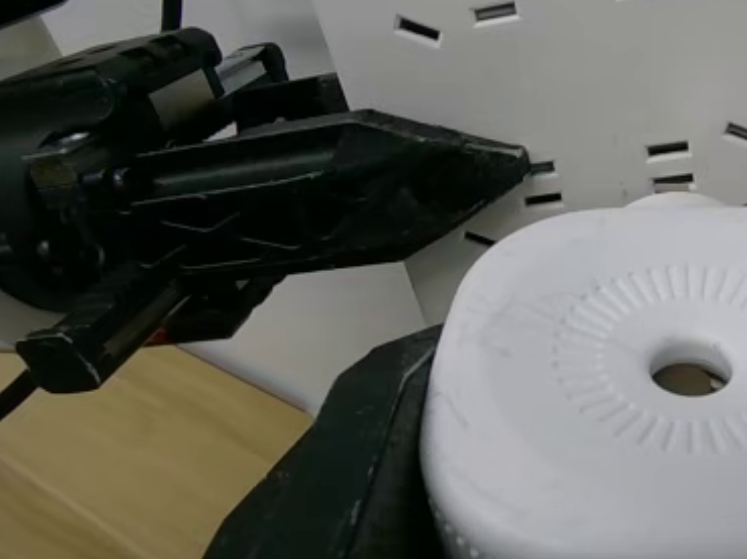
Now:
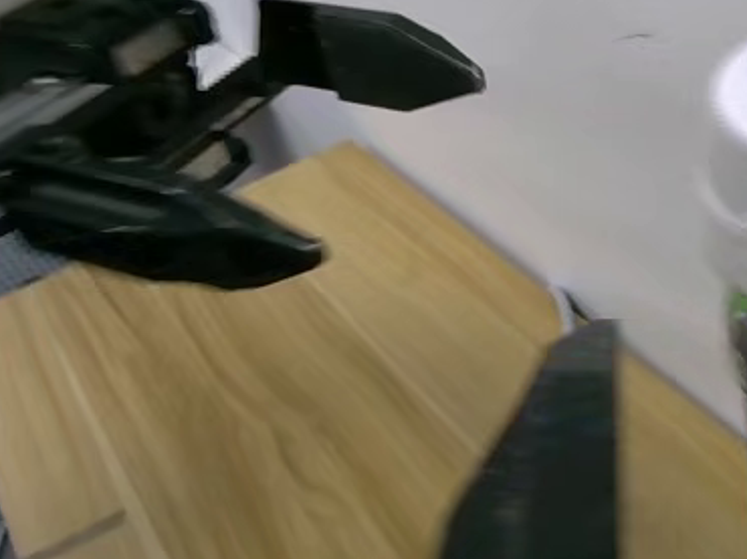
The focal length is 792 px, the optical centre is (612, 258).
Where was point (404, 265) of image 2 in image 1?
[131, 419]
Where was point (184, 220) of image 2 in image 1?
moved
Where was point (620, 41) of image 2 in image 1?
hidden
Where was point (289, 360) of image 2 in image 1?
out of view
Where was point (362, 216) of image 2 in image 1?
hidden
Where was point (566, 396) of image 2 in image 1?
on the gripper
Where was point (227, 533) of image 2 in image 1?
out of view
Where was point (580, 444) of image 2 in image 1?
on the gripper
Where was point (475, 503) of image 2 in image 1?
on the gripper
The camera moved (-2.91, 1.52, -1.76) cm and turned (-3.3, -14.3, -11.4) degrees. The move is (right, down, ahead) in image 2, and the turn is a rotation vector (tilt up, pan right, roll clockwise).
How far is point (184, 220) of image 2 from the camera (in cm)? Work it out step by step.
In image 1: it moved, so can't triangulate
Depth ~ 15.0 cm
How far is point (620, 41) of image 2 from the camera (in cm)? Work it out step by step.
In image 1: hidden, so can't triangulate
Depth ~ 31.3 cm
